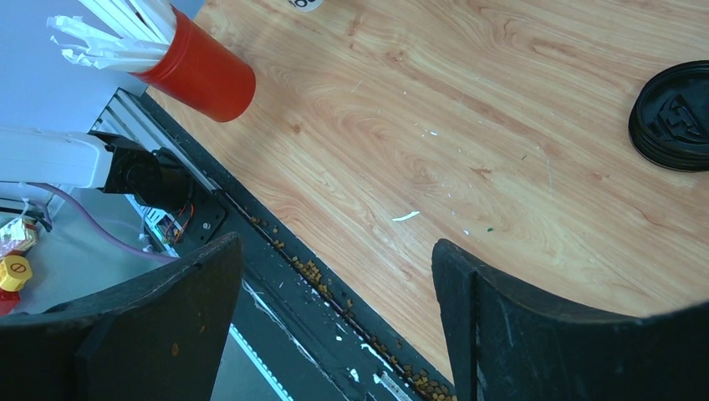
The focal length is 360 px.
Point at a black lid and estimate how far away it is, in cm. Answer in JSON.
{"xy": [668, 125], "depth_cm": 31.6}
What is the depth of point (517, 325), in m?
0.070
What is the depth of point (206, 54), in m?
0.475
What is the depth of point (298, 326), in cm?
45.6
